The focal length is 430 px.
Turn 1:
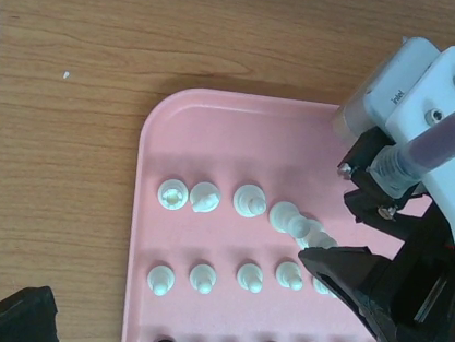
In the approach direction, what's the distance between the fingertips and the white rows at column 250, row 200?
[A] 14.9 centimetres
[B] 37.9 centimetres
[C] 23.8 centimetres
[A]
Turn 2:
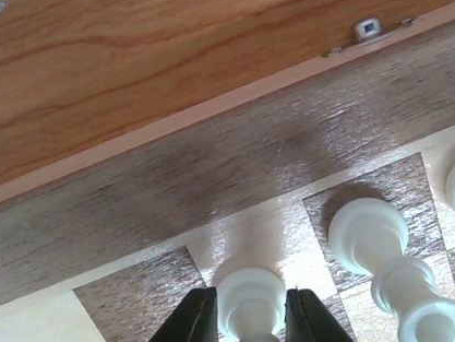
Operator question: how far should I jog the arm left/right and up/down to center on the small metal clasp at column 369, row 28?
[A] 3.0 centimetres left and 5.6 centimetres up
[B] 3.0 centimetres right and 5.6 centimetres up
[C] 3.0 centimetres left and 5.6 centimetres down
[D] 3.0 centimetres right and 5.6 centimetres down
[B]
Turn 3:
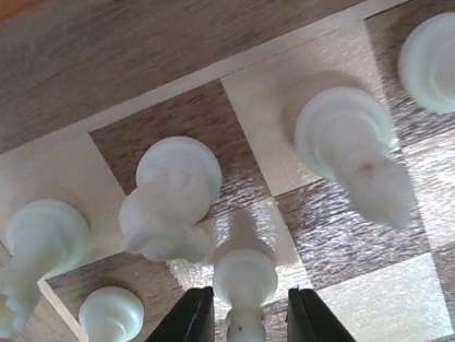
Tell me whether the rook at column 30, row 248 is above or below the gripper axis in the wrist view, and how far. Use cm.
1.8 centimetres up.
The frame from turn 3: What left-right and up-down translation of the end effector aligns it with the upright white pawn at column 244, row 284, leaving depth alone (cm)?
0.2 centimetres left and 0.5 centimetres up.
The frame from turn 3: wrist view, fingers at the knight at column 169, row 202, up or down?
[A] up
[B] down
[A]
